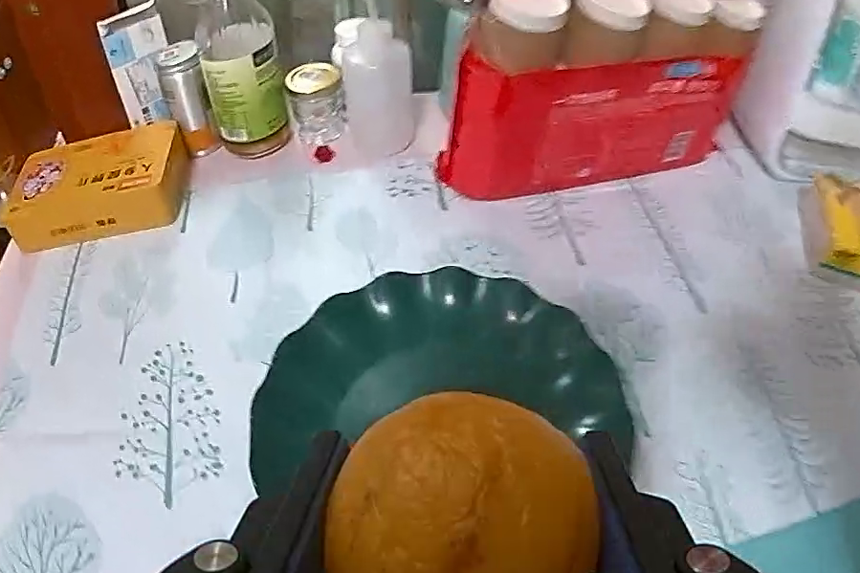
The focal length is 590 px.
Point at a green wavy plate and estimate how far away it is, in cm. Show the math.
Location: (389, 342)
Edge pixels: (257, 391), (607, 355)
Span in pixels = √((607 - 257)² + (391 - 355)²) = 352 px
True span ≈ 23.1 cm
Distance = focal length × true span / span in pixels = 590 × 23.1 / 352 = 38.7 cm
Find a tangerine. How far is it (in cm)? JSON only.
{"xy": [464, 516], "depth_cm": 8.0}
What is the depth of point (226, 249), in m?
0.469
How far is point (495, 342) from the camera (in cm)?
41.1
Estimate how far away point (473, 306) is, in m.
0.419
